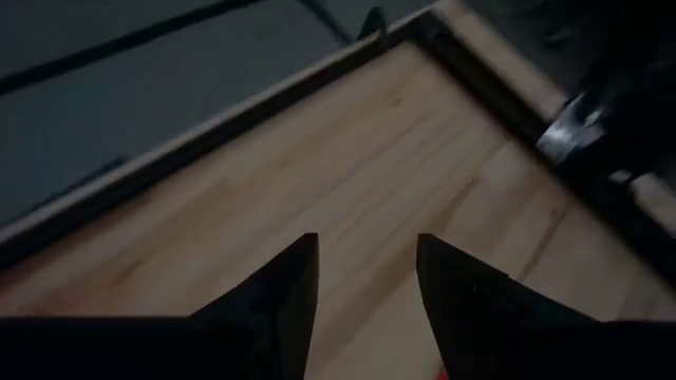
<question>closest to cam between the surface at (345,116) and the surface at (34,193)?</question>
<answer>That's the surface at (345,116).</answer>
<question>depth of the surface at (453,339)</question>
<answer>Looks like 8.1 centimetres.</answer>
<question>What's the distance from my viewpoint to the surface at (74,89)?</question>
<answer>It's about 128.4 centimetres away.</answer>
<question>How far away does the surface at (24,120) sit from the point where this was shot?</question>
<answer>119.0 centimetres, roughly.</answer>
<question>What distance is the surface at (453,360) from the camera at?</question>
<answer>Roughly 8.1 centimetres.</answer>
